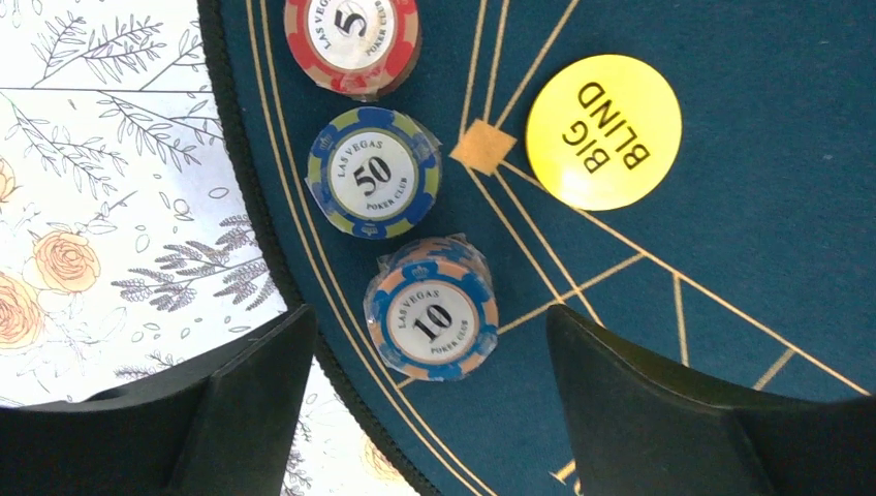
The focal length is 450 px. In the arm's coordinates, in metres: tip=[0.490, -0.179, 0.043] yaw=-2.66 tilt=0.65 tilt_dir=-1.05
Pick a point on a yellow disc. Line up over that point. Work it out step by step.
Yellow disc: at (603, 126)
Where the gripper would land: (433, 308)
Offset right in the image: about 0.056 m
Offset up in the image: about 0.060 m
Image right, in the arm's axes = (cos(yaw), sin(yaw)) = (cos(-2.66), sin(-2.66)) = (-0.886, -0.463)
Image up, in the arm's axes = (-sin(yaw), cos(yaw)) = (0.463, -0.886)
Move = offset right * image right + offset up * image up = 0.056 * (-0.886, -0.463) + 0.060 * (0.463, -0.886) = (-0.022, -0.079) m
Target = tip + move = (0.490, -0.179) + (-0.022, -0.079) = (0.468, -0.258) m
Distance to move = sqrt((-0.022)^2 + (-0.079)^2) = 0.082 m
Lined up before the move (within 0.02 m)? 0.082 >= 0.02, so no
